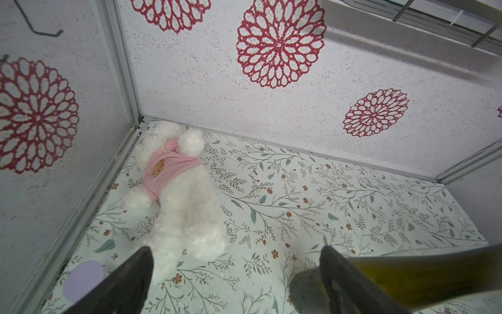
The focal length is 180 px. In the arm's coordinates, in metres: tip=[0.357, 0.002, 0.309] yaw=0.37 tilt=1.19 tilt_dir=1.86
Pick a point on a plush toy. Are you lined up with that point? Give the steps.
Plush toy: at (189, 226)
Going straight down, the gripper lands at: (206, 298)
Offset right in the image ≈ -0.044 m
Offset up in the image ≈ 0.078 m
Image right, in the arm's axes = (cos(yaw), sin(yaw)) = (cos(0.37), sin(0.37)) = (0.932, 0.362)
Image up, in the arm's axes = (-sin(yaw), cos(yaw)) = (-0.362, 0.932)
Move = offset right × image right + offset up × image up = -0.044 × (0.932, 0.362) + 0.078 × (-0.362, 0.932) = (-0.069, 0.057) m
New position = tip + move = (0.357, 0.002) + (-0.069, 0.057) = (0.288, 0.059) m
Length of the move = √((-0.069)² + 0.057²) = 0.089 m
Lined up (within 0.02 m)? 0.089 ≥ 0.02, so no
